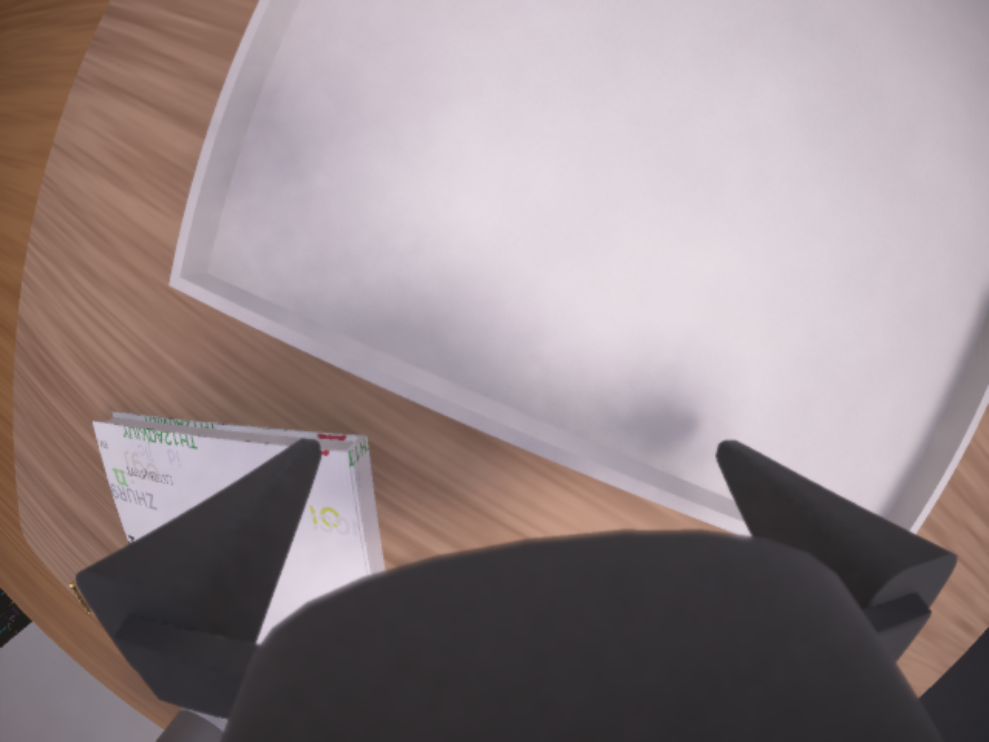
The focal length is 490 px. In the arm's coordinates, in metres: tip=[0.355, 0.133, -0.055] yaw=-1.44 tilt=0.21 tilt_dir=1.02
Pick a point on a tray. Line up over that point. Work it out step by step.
Tray: pixel (623, 228)
Spot straight below the gripper: (527, 441)
Offset right in the image: about 0.021 m
Offset up in the image: about 0.054 m
Image right, in the arm's axes = (cos(yaw), sin(yaw)) = (cos(-1.44), sin(-1.44)) = (0.130, -0.991)
Image up, in the arm's axes = (-sin(yaw), cos(yaw)) = (0.991, 0.130)
Move = offset right * image right + offset up * image up = 0.021 * (0.130, -0.991) + 0.054 * (0.991, 0.130) = (0.056, -0.014) m
Goal = tip + move = (0.355, 0.133) + (0.056, -0.014) = (0.411, 0.119) m
Distance to move = sqrt(0.056^2 + (-0.014)^2) = 0.058 m
Already lined up (within 0.02 m)? 0.058 >= 0.02, so no
